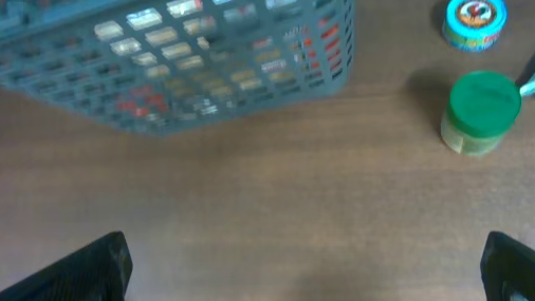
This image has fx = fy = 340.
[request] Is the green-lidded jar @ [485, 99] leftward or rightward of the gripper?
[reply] Right
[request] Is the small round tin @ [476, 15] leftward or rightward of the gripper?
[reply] Right
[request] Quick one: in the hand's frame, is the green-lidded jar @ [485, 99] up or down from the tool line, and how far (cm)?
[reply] Down: 4.8 centimetres
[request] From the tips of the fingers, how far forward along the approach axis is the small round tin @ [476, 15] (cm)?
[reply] 38.6 centimetres
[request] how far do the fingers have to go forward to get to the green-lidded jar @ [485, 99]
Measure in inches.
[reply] 9.8 inches
